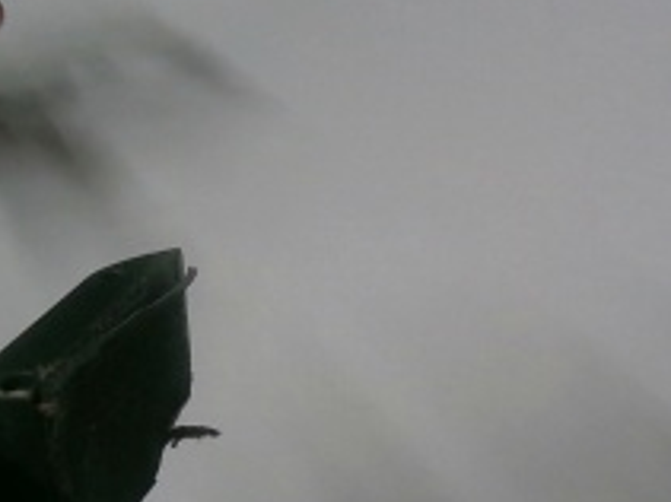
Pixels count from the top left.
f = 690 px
* **depth at the point at (x=539, y=443):** 190 mm
* **the point at (x=287, y=100) or the point at (x=504, y=319) farther away:** the point at (x=287, y=100)
* **distance from the point at (x=472, y=208) to the point at (x=278, y=341):** 90 mm
* **the point at (x=570, y=81) compared to the point at (x=472, y=208), nearer:** the point at (x=472, y=208)
* **the point at (x=278, y=341) vs the point at (x=341, y=154) farther:** the point at (x=341, y=154)
* **the point at (x=341, y=154) / the point at (x=287, y=100) distance:** 53 mm
* **the point at (x=570, y=81) / the point at (x=504, y=319) distance:** 143 mm
